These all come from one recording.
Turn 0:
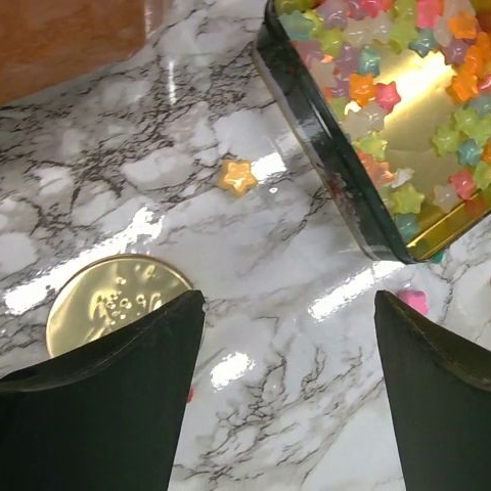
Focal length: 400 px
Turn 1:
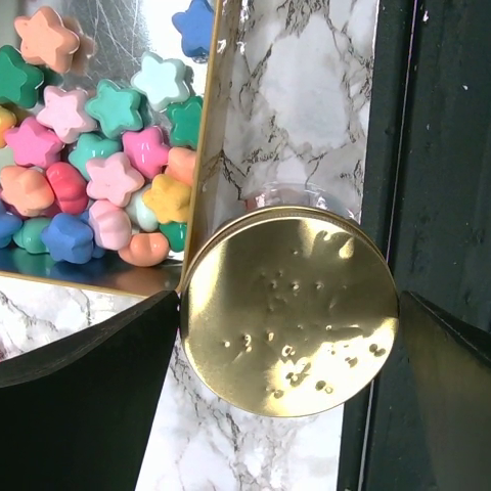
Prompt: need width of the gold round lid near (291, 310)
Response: about 79 millimetres

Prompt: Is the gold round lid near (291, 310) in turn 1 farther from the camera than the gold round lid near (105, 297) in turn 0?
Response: no

